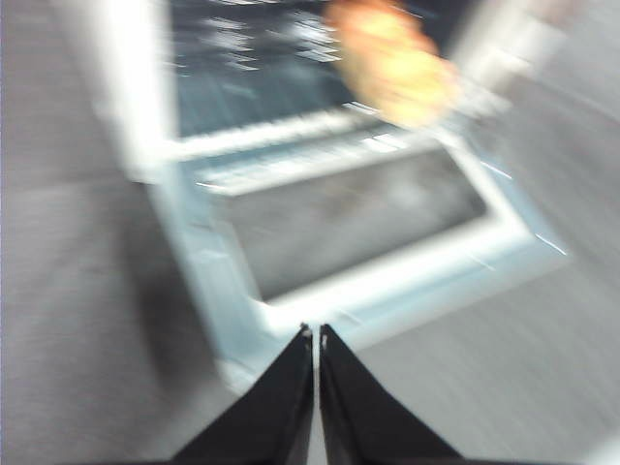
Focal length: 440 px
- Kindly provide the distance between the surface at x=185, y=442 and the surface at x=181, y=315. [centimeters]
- 8.0cm
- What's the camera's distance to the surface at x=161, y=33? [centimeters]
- 22.5cm
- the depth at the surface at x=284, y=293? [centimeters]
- 33.1cm
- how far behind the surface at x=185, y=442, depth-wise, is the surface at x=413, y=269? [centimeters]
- 5.5cm
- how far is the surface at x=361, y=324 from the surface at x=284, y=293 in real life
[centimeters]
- 7.0cm
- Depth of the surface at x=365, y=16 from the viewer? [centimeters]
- 30.8cm
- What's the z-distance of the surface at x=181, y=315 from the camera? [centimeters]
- 30.5cm
